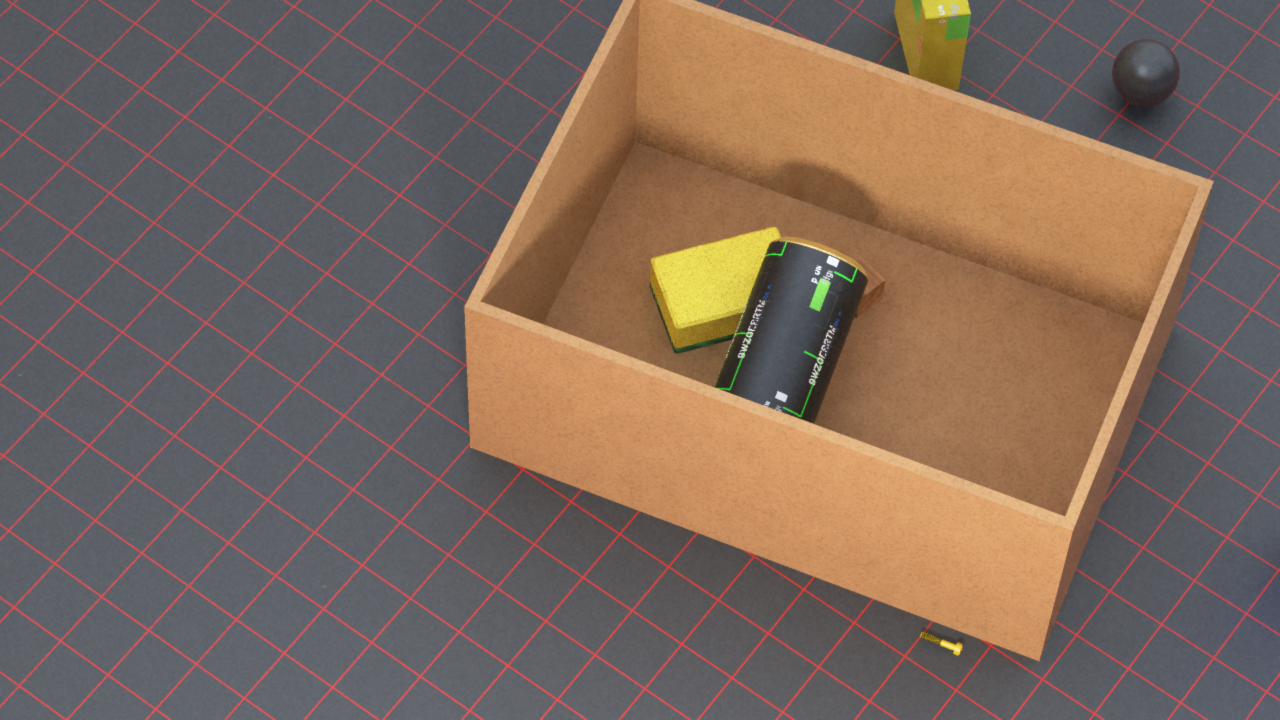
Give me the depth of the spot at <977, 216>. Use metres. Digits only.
2.36
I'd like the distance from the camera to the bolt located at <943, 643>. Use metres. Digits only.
2.26
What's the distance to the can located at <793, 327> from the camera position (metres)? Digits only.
2.28
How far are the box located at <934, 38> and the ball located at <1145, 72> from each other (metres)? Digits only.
0.14
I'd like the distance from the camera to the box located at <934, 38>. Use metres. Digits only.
2.42
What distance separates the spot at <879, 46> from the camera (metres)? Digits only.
2.49
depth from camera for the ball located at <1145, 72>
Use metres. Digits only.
2.44
